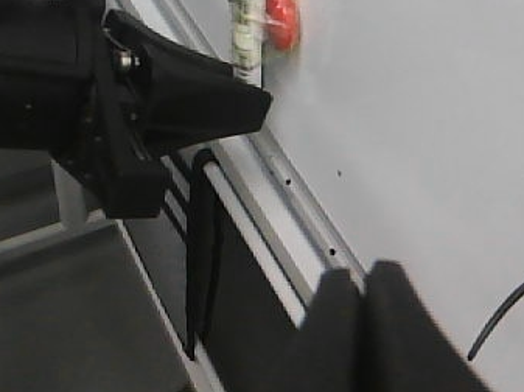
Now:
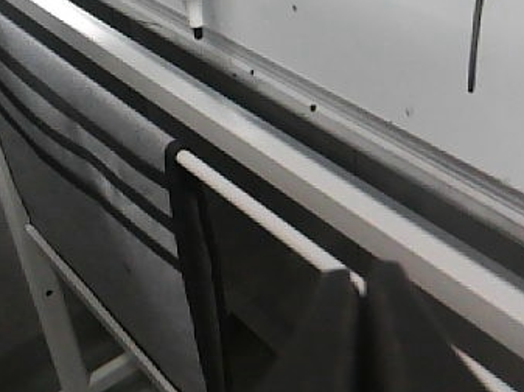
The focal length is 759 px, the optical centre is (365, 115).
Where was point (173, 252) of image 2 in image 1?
[183, 228]
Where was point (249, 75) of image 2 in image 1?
[284, 183]
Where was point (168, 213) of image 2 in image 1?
[187, 199]
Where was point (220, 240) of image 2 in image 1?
[226, 234]
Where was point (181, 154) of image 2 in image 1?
[208, 165]
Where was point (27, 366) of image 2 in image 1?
[33, 188]
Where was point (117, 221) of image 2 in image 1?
hidden
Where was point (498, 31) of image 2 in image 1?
[513, 345]
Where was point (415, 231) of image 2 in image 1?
out of view
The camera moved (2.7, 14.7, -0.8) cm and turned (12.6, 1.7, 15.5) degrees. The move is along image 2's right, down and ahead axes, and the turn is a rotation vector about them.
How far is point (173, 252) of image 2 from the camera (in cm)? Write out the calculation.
Same point in image 1: (183, 228)
Lens distortion: small
With the camera's turn undone = (183, 228) rotated by (-12.6, -1.7, -15.5) degrees = (209, 459)
Shift in y = 459 - 252 = 207 px
Pixels from centre = 459 - 115 = 344 px
Depth = (focal length × move down - pixels from centre × move ahead) / shift = (759 × 14.7 - 344 × (-0.8)) / 207 = (11157.3 - (-275.2)) / 207 = 11432.5 / 207 = 55.2 cm
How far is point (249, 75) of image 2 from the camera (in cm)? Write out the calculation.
Same point in image 1: (284, 183)
Lens distortion: small
With the camera's turn undone = (284, 183) rotated by (-12.6, -1.7, -15.5) degrees = (302, 380)
Shift in y = 380 - 75 = 305 px
Pixels from centre = 380 - 115 = 265 px
Depth = (focal length × move down - pixels from centre × move ahead) / shift = (759 × 14.7 - 265 × (-0.8)) / 305 = (11157.3 - (-212)) / 305 = 11369.3 / 305 = 37.3 cm
